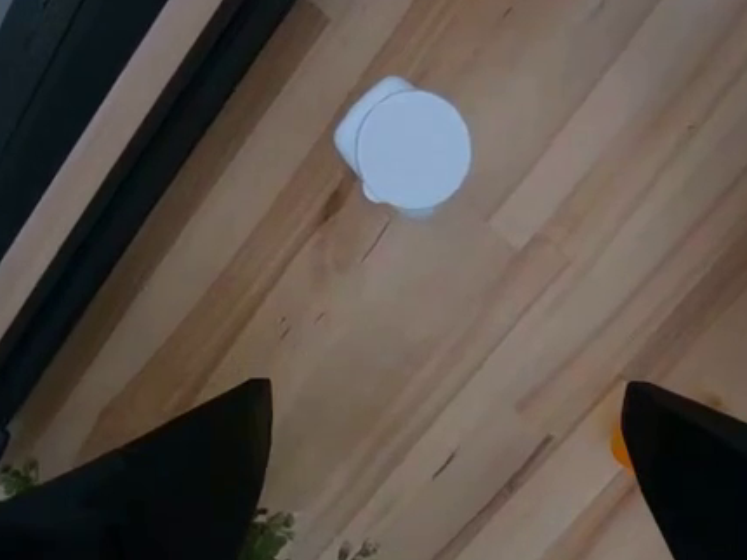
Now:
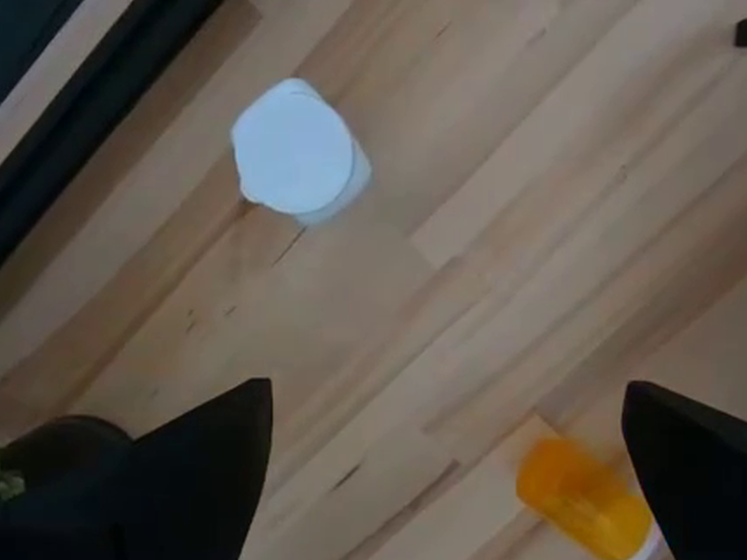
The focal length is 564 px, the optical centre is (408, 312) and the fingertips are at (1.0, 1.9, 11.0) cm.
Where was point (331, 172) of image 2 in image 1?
[453, 165]
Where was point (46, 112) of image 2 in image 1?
[130, 143]
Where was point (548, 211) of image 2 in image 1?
[621, 177]
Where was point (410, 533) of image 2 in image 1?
[510, 511]
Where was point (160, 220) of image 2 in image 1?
[244, 235]
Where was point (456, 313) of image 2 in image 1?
[538, 291]
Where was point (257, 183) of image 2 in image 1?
[381, 184]
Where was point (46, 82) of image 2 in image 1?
[125, 113]
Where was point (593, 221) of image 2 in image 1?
[666, 180]
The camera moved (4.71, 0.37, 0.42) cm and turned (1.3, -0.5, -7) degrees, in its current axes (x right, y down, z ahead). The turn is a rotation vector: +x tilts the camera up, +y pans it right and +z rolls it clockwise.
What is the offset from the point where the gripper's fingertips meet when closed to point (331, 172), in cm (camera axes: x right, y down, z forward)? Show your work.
Match in image 1: (453, 165)
Lens distortion: small
Corrected for the turn = (453, 165) rotated by (-1.3, 0.5, 7) degrees = (474, 185)
Shift in x = 474 − 331 = 143 px
Pixels from centre = 474 − 408 = 66 px
Depth = (focal length × move right − pixels from centre × move ahead) ÷ shift = (564 × 4.71 − 66 × 0.42) ÷ 143 = (2656.44 − 27.72) ÷ 143 = 2628.72 ÷ 143 = 18.4 cm
Right of the camera = (x − centre x) × depth ÷ focal length = (331 − 408) × 18.4 ÷ 564 = -2.5 cm
Down from the camera = (y − centre y) × depth ÷ focal length = (172 − 312) × 18.4 ÷ 564 = -4.6 cm
From the fingertips = (right, down, depth) − fingertips = (-2.5, -4.6, 18.4) − (1.0, 1.9, 11.0) = (-3.5, -6.5, 7.4) cm
Would the fingertips close on that exact spot? no
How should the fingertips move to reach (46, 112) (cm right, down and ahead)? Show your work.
Match in image 1: (130, 143)
Lens distortion: small
Corrected for the turn = (130, 143) rotated by (-1.3, 0.5, 7) degrees = (160, 126)
Shift in x = 160 − 46 = 114 px
Pixels from centre = 160 − 408 = -248 px
Depth = (focal length × move right − pixels from centre × move ahead) ÷ shift = (564 × 4.71 − (-248) × 0.42) ÷ 114 = (2656.44 − (-104.16)) ÷ 114 = 2760.6 ÷ 114 = 24.2 cm
Right of the camera ≈ -15.8 cm
Down from the camera ≈ -8.7 cm
From the fingertips = (right, down, depth) − fingertips = (-15.8, -8.7, 24.2) − (1.0, 1.9, 11.0) = (-16.8, -10.6, 13.2) cm
Would the fingertips close on that exact spot? no
